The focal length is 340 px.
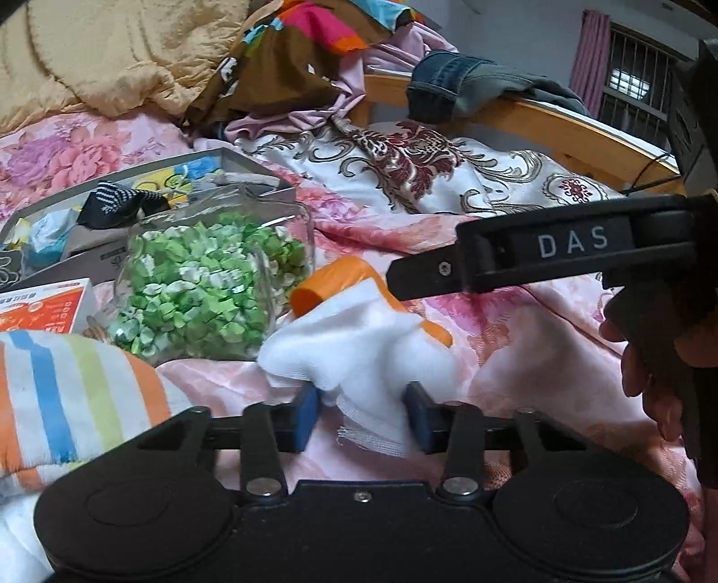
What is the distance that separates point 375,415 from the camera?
0.133 metres

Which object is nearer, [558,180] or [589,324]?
[589,324]

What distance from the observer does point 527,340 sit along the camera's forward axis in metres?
0.215

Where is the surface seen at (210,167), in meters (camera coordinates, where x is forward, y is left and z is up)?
(0.437, 0.231, 0.214)

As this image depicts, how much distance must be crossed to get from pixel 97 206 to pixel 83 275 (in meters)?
0.062

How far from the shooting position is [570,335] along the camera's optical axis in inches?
8.24

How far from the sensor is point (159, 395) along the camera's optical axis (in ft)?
0.405

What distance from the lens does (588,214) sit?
8.2cm

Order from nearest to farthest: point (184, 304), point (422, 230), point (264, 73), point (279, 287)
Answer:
point (184, 304) → point (279, 287) → point (422, 230) → point (264, 73)

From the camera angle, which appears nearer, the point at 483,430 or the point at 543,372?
the point at 483,430

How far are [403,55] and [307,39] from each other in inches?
7.44

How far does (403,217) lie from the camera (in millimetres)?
330

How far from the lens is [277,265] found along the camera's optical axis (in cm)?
21.6

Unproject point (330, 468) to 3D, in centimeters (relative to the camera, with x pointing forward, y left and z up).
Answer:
(13.8, 1.5, -7.1)

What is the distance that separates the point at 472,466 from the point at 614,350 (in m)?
0.215

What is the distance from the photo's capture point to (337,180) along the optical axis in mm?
418

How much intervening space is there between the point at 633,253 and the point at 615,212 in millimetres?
13
